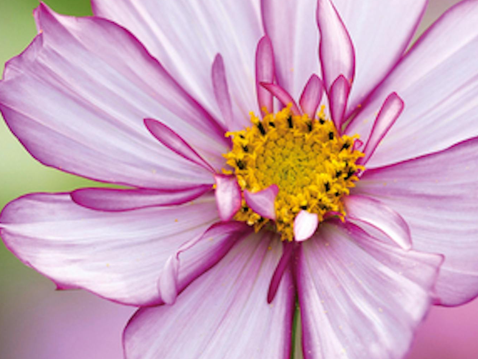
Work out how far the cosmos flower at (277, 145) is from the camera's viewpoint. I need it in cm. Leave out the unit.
15.9

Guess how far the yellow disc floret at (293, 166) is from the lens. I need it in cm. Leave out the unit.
15.8

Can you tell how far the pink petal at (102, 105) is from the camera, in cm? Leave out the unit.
15.2

